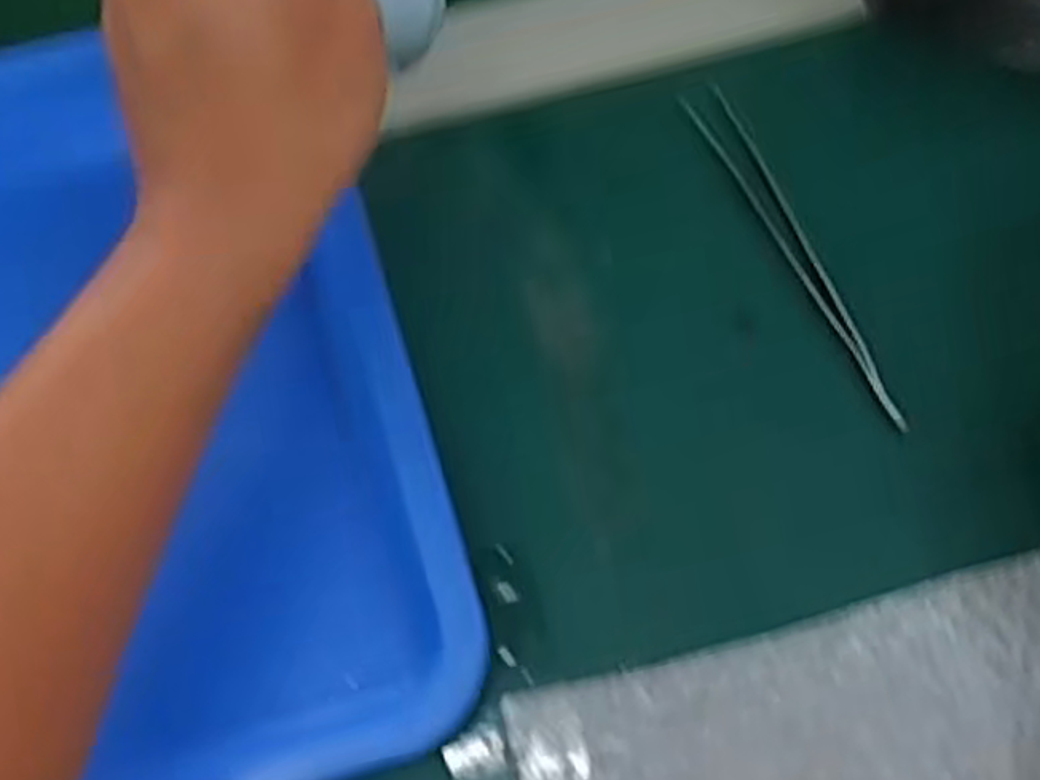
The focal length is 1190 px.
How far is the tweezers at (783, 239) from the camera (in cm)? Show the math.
Edges: (693, 100), (908, 430)
True span across the view: about 14.1 cm
Span in the image = sqrt((908 - 693)^2 + (430 - 100)^2) = 394 px
Distance = focal length * true span / span in the image = 1190 * 14.1 / 394 = 42.6 cm
